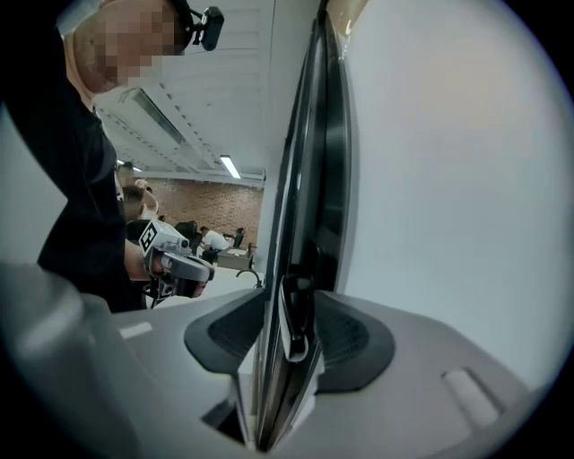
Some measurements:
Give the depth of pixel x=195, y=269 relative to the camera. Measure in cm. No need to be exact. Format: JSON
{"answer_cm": 21}
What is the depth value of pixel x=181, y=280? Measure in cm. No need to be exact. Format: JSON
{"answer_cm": 22}
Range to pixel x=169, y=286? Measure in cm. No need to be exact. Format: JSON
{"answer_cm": 21}
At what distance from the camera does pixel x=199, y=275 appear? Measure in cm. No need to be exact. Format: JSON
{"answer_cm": 21}
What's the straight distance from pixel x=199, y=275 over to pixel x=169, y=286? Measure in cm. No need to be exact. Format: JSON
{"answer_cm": 9}
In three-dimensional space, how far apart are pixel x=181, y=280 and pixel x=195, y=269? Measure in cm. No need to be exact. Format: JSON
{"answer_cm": 7}
